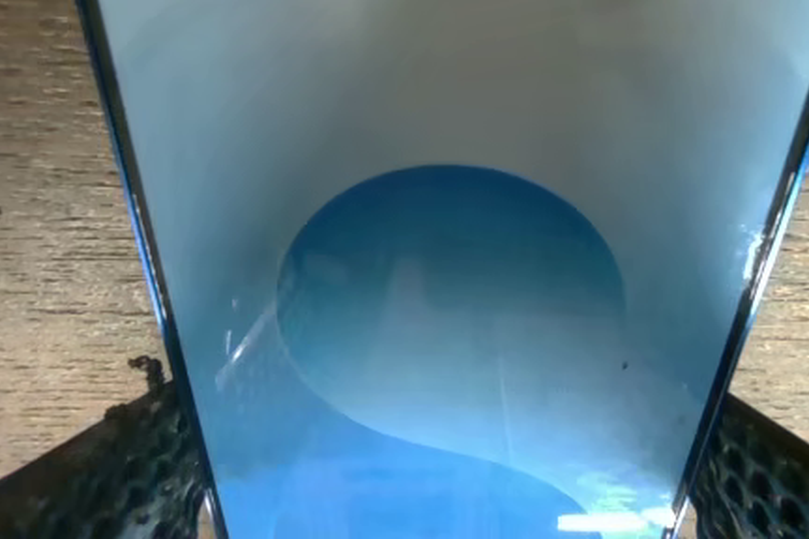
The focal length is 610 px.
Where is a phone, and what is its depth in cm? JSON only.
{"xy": [467, 83], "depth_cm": 6.5}
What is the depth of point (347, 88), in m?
0.066
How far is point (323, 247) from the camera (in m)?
0.074
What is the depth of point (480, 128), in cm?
6.7
